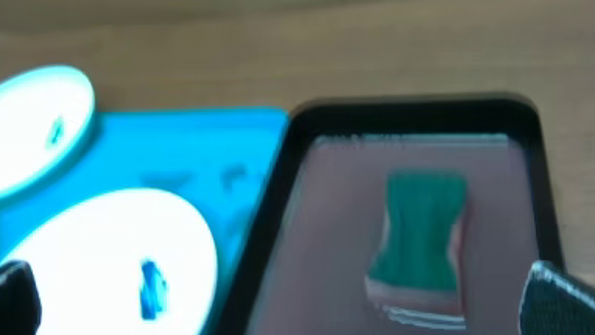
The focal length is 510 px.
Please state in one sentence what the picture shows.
The picture shows two round white plate-like objects by a bright blue surface, next to a dark-rimmed tray containing a green object.

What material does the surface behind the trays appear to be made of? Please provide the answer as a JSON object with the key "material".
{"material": "wood"}

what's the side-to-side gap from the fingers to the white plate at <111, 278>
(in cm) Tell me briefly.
Maybe 13 cm left.

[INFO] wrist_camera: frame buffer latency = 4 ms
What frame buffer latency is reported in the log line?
The reported frame buffer latency is 4 ms.

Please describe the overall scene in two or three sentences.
The blurry image shows a brown, wood-like surface holding a bright blue item on the left and a black-rimmed tray on the right. Two round white objects resembling plates, each with a small blue or teal mark, are on the left, while a green object with a pale edge rests in the tray. Parts of what appear to be gripper fingers are visible at the lower left and lower right edges.

